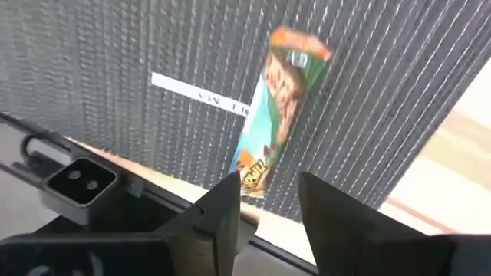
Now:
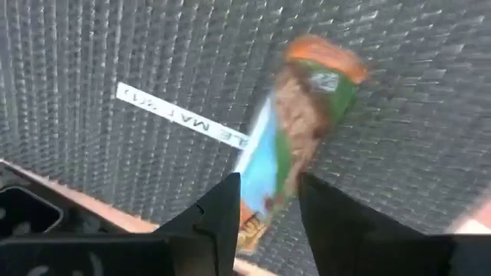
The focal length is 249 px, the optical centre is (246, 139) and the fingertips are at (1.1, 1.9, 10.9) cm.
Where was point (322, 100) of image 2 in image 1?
[297, 72]
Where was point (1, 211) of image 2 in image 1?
[77, 173]
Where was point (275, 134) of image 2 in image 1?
[267, 100]
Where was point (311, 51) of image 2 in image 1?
[286, 38]
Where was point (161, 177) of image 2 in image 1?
[187, 143]
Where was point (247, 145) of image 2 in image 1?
[248, 113]
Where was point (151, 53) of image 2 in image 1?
[174, 49]
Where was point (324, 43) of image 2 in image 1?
[294, 32]
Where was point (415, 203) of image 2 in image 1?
[374, 147]
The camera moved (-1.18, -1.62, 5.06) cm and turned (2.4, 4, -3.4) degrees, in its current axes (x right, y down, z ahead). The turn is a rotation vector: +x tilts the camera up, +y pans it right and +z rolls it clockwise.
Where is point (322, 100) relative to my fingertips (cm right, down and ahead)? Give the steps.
Same point in image 1: (297, 72)
Lens distortion: small
Corrected for the turn = (297, 72) rotated by (-2.4, -4, 3.4) degrees = (282, 86)
Shift in x = 282 − 322 = -40 px
Pixels from centre = 282 − 246 = 36 px
Depth = (focal length × move right − pixels from centre × move ahead) ÷ shift = (249 × (-1.18) − 36 × 5.06) ÷ (-40) = (-293.82 − 182.16) ÷ (-40) = -475.98 ÷ (-40) = 11.9 cm
Right of the camera = (x − centre x) × depth ÷ focal length = (322 − 246) × 11.9 ÷ 249 = 3.6 cm
Down from the camera = (y − centre y) × depth ÷ focal length = (100 − 139) × 11.9 ÷ 249 = -1.9 cm
From the fingertips = (right, down, depth) − fingertips = (3.6, -1.9, 11.9) − (1.1, 1.9, 10.9) = (2.5, -3.8, 1.0) cm
Between the fingers? no
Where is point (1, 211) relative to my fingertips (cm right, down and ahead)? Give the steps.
Same point in image 1: (77, 173)
Lens distortion: small
Corrected for the turn = (77, 173) rotated by (-2.4, -4, 3.4) degrees = (47, 175)
Shift in x = 47 − 1 = 46 px
Pixels from centre = 47 − 246 = -199 px
Depth = (focal length × move right − pixels from centre × move ahead) ÷ shift = (249 × (-1.18) − (-199) × 5.06) ÷ 46 = (-293.82 − (-1006.94)) ÷ 46 = 713.12 ÷ 46 = 15.5 cm
Right of the camera ≈ -15.4 cm
Down from the camera ≈ 4.6 cm
From the fingertips = (right, down, depth) − fingertips = (-15.4, 4.6, 15.5) − (1.1, 1.9, 10.9) = (-16.5, 2.7, 4.6) cm
Between the fingers? no
